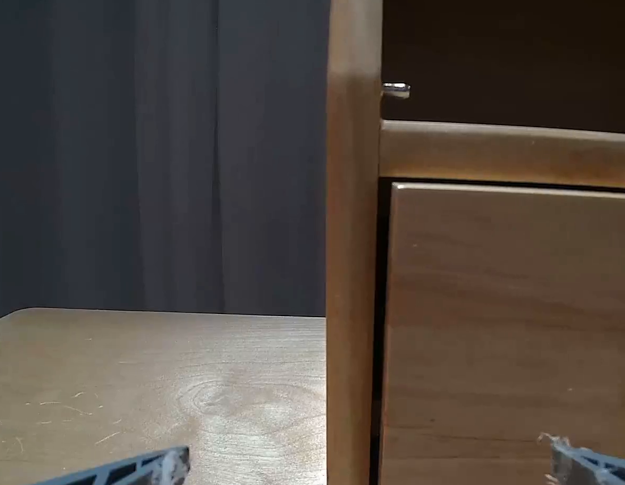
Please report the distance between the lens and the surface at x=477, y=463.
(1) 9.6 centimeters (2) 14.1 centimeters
2
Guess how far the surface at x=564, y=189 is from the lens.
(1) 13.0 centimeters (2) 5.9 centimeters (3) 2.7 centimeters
1
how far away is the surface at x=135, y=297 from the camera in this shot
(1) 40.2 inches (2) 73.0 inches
1
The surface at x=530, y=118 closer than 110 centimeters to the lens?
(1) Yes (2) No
1
